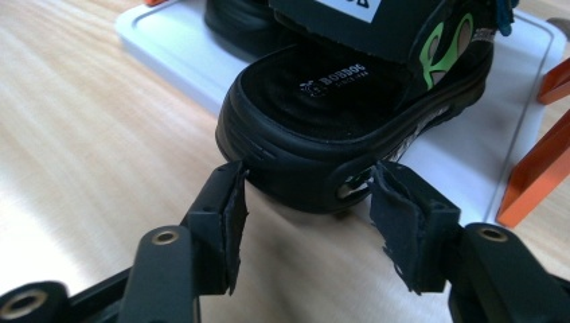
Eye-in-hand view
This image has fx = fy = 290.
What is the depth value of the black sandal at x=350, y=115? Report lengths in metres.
0.098
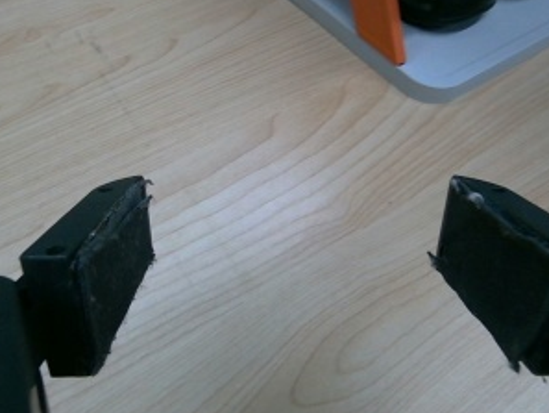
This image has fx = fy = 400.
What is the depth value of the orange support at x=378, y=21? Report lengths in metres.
0.236
